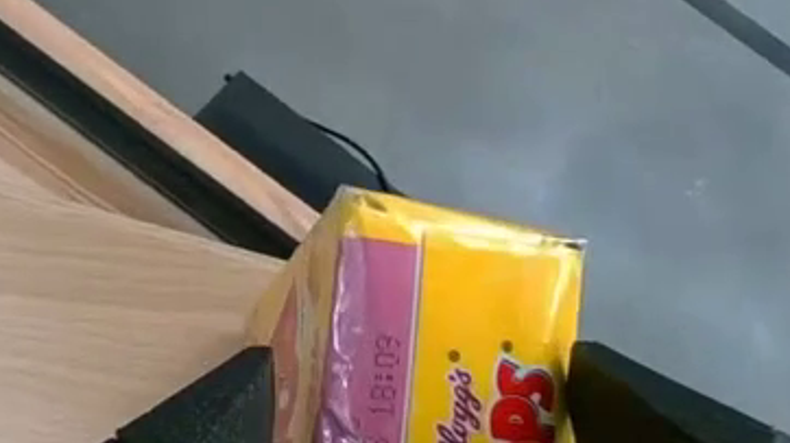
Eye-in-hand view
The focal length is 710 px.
tip-to-front-on carton at (448, 437) offset = 0.1 inches to the right; 0.2 inches down; 0.4 inches back
